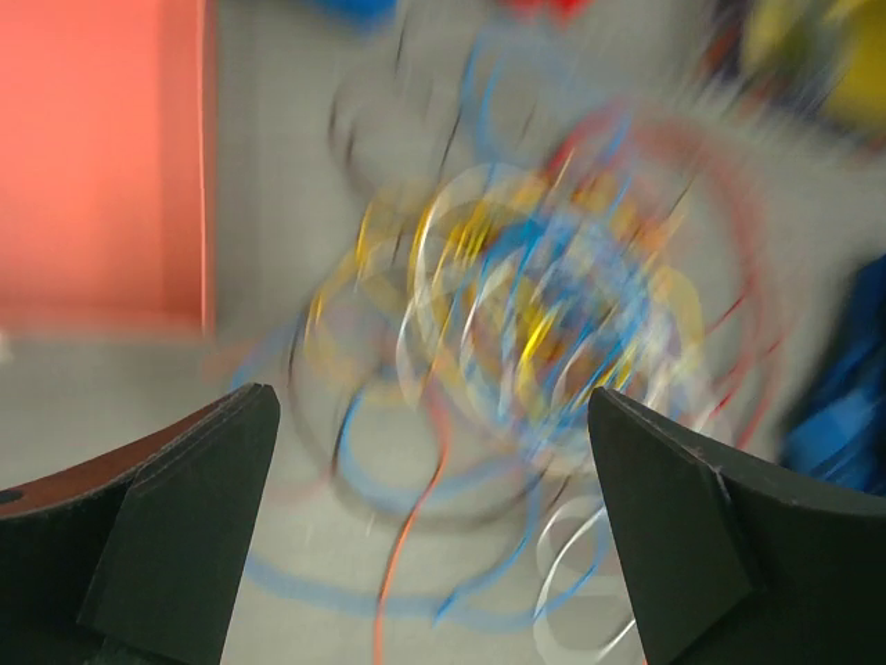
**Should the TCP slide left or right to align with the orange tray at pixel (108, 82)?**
Left

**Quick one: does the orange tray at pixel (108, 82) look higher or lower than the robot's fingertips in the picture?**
Higher

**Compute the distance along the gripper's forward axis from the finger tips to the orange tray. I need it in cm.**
19.6 cm

